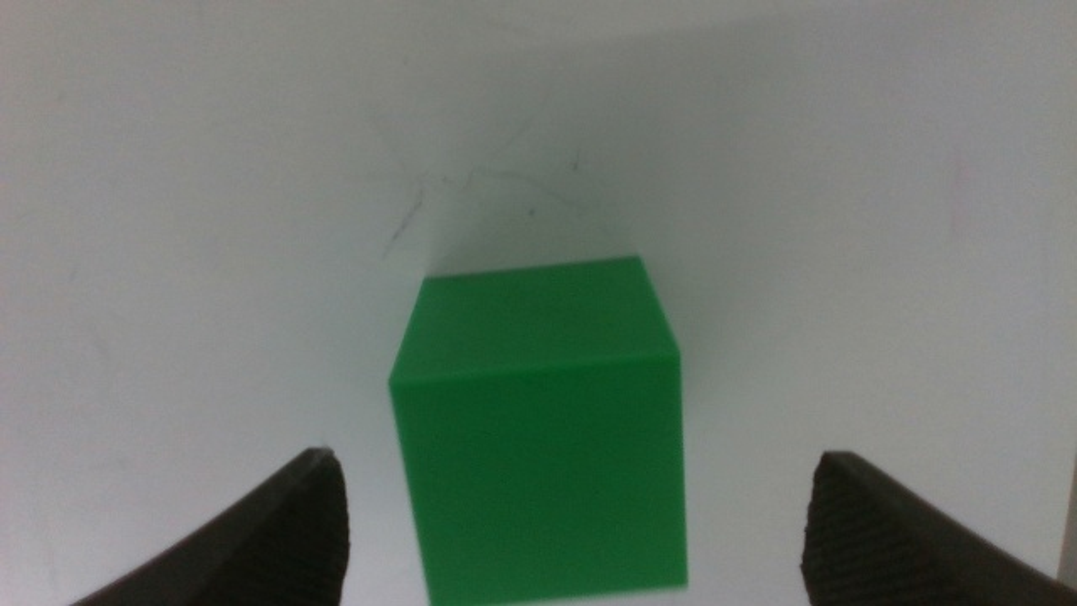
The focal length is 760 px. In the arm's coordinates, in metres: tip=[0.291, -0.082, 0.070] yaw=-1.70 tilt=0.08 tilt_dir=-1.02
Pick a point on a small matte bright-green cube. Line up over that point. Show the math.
Small matte bright-green cube: pixel (539, 428)
Where the gripper would land: (567, 478)
Error right in the image ≈ -0.004 m
Error up in the image ≈ 0.011 m
Image right, in the arm's axes = (cos(yaw), sin(yaw)) = (cos(-1.70), sin(-1.70)) = (-0.129, -0.992)
Image up, in the arm's axes = (-sin(yaw), cos(yaw)) = (0.992, -0.129)
Move = error right * image right + error up * image up = -0.004 * (-0.129, -0.992) + 0.011 * (0.992, -0.129) = (0.011, 0.003) m
Goal = tip + move = (0.291, -0.082) + (0.011, 0.003) = (0.302, -0.079) m
Length of the move = sqrt(0.011^2 + 0.003^2) = 0.011 m
Lined up before moving (within 0.02 m)? 0.011 < 0.02, so yes
